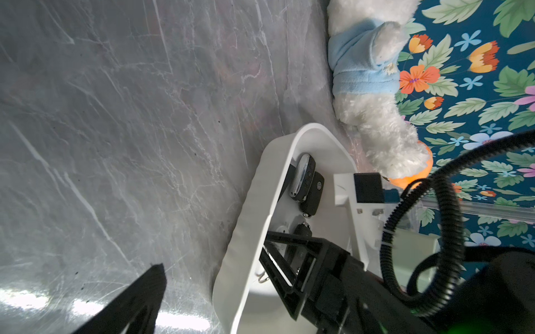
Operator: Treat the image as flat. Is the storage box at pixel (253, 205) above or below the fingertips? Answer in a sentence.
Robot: In the image, the storage box at pixel (253, 205) is above the fingertips.
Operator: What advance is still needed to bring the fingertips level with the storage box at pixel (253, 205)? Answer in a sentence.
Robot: Along the gripper's pointing direction, the storage box at pixel (253, 205) lies ahead of the fingertips by 10.4 cm.
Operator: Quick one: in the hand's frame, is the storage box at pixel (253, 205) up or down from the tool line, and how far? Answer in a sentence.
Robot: For the arm to point straight at the storage box at pixel (253, 205), its up/down shift in the gripper's frame is 3.9 cm down.
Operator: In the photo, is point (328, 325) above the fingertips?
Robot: No.
